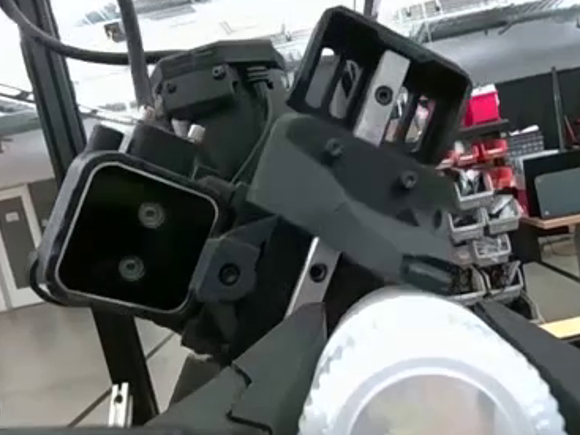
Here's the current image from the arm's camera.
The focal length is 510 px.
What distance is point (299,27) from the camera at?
4.13 metres
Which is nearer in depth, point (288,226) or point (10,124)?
point (288,226)
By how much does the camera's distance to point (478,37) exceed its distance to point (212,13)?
0.75 metres
